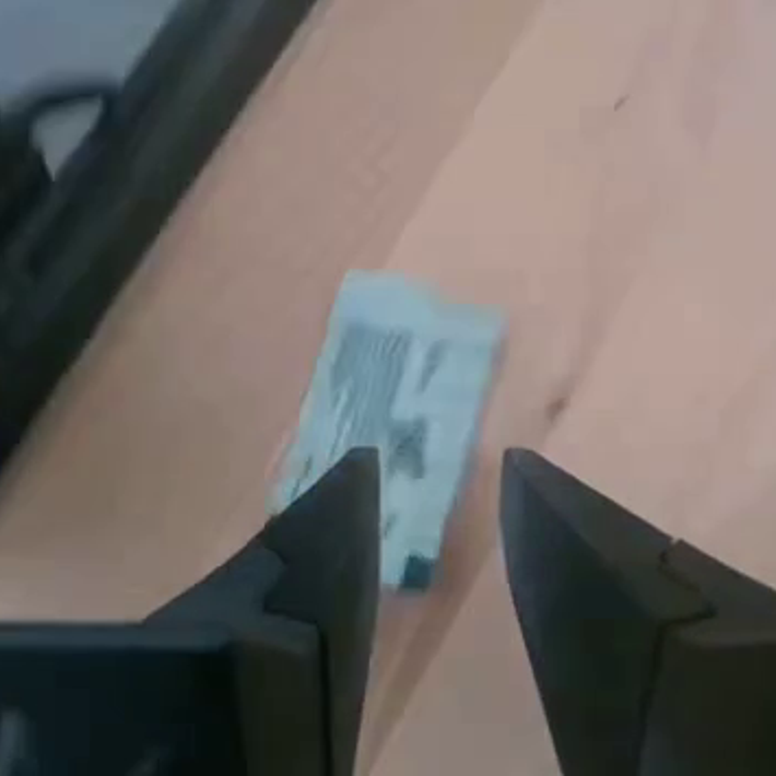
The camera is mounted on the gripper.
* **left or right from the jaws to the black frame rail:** left
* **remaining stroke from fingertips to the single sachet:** 0.036 meters
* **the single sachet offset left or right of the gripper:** 0.006 meters left
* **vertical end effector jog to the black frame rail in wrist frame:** 0.041 meters up
